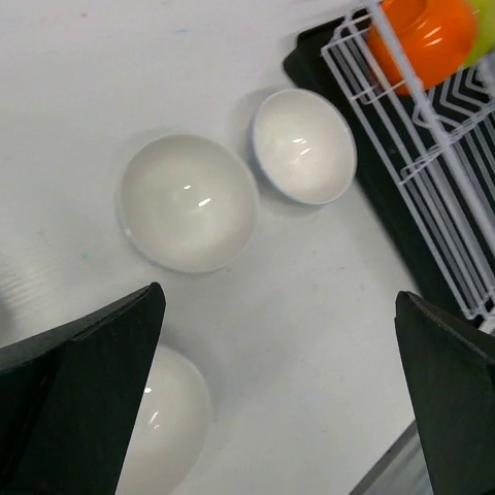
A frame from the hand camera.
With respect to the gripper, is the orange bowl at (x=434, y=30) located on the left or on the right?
right
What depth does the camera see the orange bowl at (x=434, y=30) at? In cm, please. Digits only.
38.1
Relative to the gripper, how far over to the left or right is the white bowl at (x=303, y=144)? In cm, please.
right 1.2
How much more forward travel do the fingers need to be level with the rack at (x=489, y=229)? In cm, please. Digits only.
18.9
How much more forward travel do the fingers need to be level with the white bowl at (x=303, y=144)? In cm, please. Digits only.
28.3
